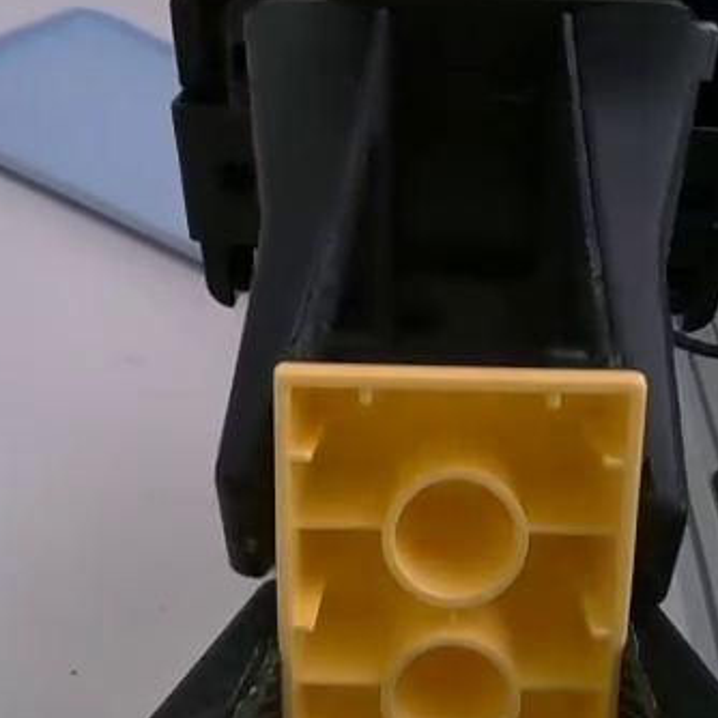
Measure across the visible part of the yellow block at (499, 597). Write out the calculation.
Actual span ≈ 3.1 cm
Opposite edges: (278, 597), (628, 597)
Span in pixels = 628 − 278 = 350 px
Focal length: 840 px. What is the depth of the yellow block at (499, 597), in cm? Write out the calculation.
Depth = focal length × actual span ÷ span in pixels = 840 × 3.1 ÷ 350 = 7.4 cm
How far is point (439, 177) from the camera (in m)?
0.140
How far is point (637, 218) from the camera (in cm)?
9.6
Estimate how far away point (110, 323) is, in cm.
42.8
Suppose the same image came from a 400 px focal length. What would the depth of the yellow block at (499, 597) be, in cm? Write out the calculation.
Depth = focal length × actual span ÷ span in pixels = 400 × 3.1 ÷ 350 = 3.5 cm
